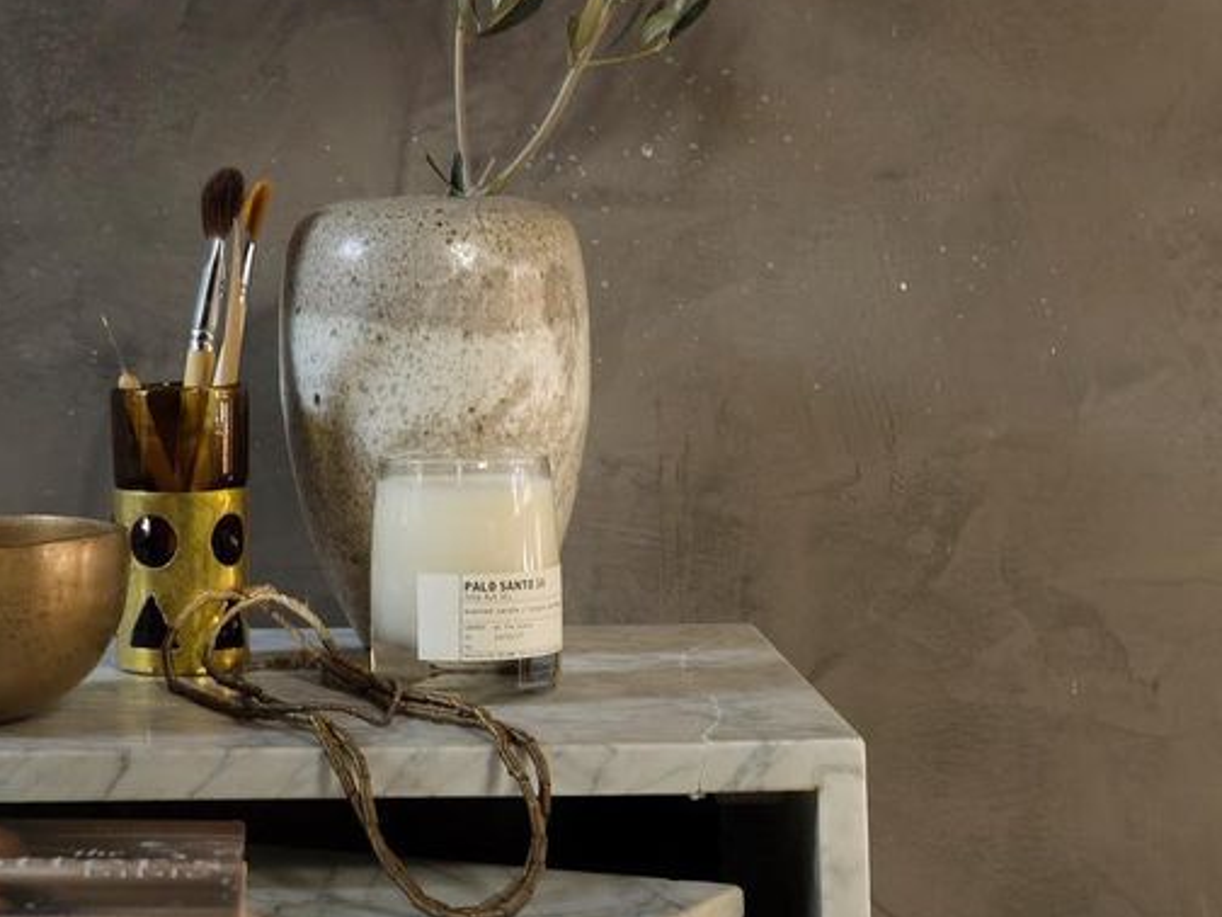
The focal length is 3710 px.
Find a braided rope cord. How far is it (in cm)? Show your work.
Pixel: (347, 714)
Endpoints: (192, 602), (541, 864)
Span in pixels = √((541 - 192)² + (864 - 602)²) = 436 px
Physical span ≈ 18.3 cm
Depth = focal length × physical span / span in pixels = 3710 × 18.3 / 436 = 155.7 cm
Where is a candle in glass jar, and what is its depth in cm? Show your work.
Pixel: (466, 568)
Endpoints: (454, 457), (481, 678)
Span in pixels = √((481 - 454)² + (678 - 457)²) = 223 px
Physical span ≈ 9.4 cm
Depth = focal length × physical span / span in pixels = 3710 × 9.4 / 223 = 156.4 cm
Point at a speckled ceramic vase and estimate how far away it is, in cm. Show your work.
Pixel: (427, 355)
Endpoints: (306, 520), (534, 209)
Span in pixels = √((534 - 306)² + (520 - 209)²) = 386 px
Physical span ≈ 17.2 cm
Depth = focal length × physical span / span in pixels = 3710 × 17.2 / 386 = 165.3 cm
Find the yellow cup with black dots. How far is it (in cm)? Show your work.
Pixel: (180, 517)
Endpoints: (178, 670), (185, 386)
Span in pixels = √((185 - 178)² + (670 - 386)²) = 284 px
Physical span ≈ 12.6 cm
Depth = focal length × physical span / span in pixels = 3710 × 12.6 / 284 = 164.6 cm
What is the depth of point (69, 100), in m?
1.824
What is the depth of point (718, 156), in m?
1.814
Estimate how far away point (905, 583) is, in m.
1.799
